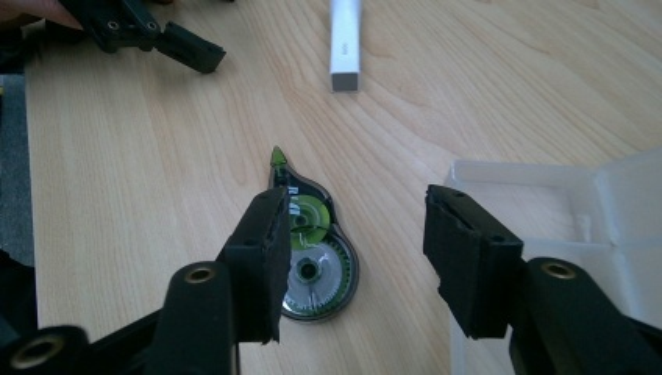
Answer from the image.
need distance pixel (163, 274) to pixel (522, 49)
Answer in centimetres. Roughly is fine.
28
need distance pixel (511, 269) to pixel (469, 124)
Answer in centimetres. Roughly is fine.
17
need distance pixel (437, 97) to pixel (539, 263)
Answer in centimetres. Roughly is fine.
18
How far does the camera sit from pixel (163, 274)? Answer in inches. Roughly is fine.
7
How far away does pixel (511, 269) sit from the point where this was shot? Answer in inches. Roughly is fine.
3
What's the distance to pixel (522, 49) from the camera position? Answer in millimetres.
241
